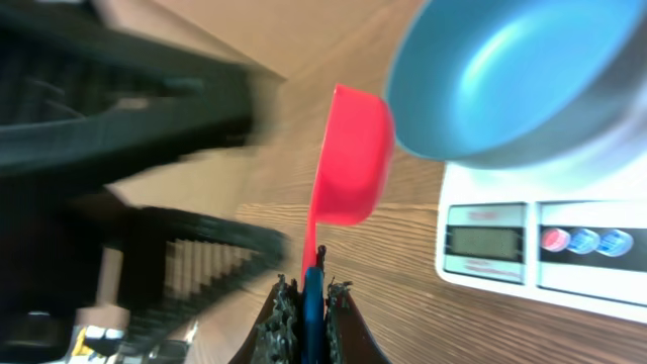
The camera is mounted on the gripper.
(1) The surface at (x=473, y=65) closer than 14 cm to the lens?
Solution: no
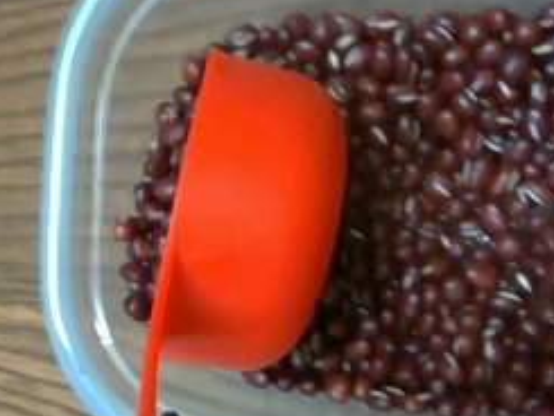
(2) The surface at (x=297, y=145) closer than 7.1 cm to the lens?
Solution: no
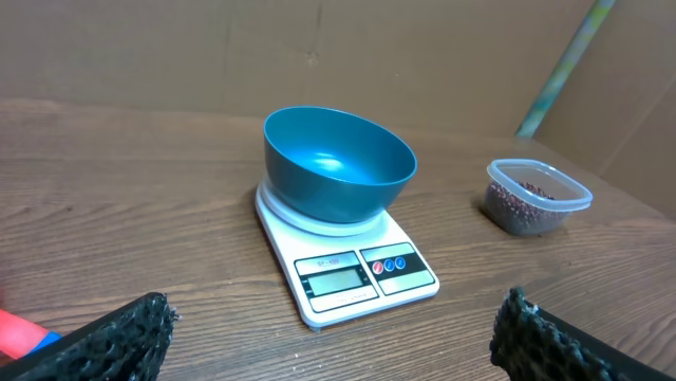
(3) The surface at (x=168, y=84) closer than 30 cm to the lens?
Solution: no
